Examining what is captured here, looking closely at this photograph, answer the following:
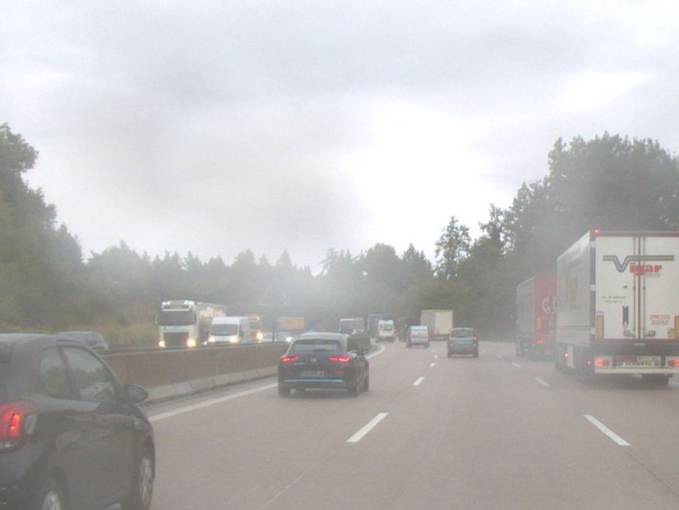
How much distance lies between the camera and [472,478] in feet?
41.7

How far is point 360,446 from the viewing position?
16394 mm

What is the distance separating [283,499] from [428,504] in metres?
1.36

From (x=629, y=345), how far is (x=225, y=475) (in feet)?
63.6

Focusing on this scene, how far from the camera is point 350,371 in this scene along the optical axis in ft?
87.1

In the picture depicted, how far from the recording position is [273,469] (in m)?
14.0

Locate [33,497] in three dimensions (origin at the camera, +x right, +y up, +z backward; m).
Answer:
(-1.51, -1.15, -6.38)

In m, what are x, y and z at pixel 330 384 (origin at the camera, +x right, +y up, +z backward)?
(-0.18, -2.59, -26.31)

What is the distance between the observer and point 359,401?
26.2m

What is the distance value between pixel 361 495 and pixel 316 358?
14960mm

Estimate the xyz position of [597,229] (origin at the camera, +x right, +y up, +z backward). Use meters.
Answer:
(6.55, 0.64, -31.07)

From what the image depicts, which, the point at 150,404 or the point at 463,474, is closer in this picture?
the point at 463,474

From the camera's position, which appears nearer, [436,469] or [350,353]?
[436,469]

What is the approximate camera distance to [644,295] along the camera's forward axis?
30913mm

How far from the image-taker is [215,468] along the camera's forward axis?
14.1 m

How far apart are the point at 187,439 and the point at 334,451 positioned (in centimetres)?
255

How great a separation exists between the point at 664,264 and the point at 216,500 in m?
21.5

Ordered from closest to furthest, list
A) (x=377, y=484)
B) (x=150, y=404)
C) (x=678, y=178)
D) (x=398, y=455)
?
(x=377, y=484), (x=398, y=455), (x=150, y=404), (x=678, y=178)

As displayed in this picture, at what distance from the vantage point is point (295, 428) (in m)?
19.4

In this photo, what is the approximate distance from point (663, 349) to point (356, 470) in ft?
61.7

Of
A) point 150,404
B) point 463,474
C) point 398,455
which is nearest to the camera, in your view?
point 463,474

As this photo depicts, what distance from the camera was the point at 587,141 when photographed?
102ft
